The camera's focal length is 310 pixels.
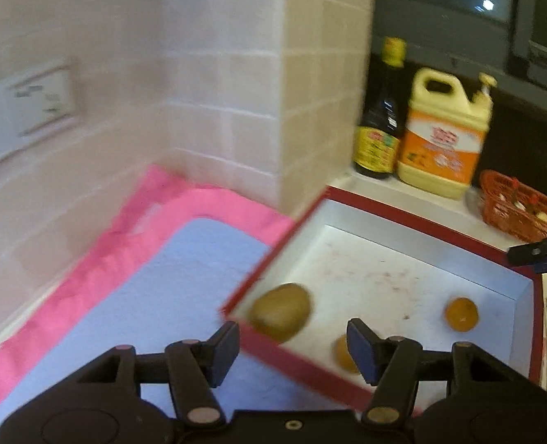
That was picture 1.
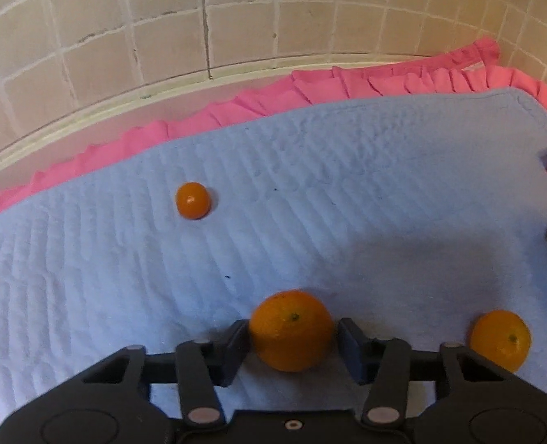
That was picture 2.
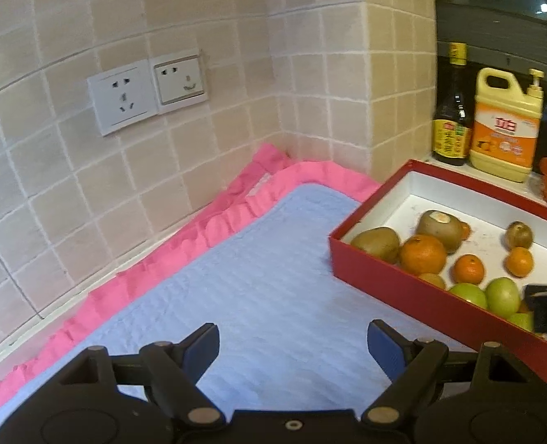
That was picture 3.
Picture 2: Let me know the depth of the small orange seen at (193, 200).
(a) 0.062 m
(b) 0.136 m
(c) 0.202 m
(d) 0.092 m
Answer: (c)
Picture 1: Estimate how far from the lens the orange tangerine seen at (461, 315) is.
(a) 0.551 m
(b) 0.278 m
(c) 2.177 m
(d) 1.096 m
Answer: (b)
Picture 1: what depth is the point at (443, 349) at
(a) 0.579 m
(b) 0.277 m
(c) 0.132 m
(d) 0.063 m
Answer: (b)
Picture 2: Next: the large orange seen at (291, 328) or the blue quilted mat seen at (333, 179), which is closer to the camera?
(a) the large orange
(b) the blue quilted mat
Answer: (a)
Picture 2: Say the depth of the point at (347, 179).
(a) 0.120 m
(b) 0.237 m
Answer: (b)
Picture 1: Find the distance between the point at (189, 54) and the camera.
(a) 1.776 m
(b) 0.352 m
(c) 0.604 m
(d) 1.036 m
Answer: (b)
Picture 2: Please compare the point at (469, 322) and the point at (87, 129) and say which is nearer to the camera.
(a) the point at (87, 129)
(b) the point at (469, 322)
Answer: (b)
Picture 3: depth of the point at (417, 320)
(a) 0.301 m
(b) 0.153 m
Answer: (a)
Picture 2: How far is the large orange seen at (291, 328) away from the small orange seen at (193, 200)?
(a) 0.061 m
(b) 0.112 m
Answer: (b)
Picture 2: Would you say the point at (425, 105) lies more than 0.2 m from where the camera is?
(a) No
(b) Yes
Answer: (b)
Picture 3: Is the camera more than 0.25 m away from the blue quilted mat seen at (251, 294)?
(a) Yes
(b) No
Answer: (a)
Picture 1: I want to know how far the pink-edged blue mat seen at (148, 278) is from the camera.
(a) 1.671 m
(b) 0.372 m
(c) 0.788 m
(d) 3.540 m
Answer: (b)
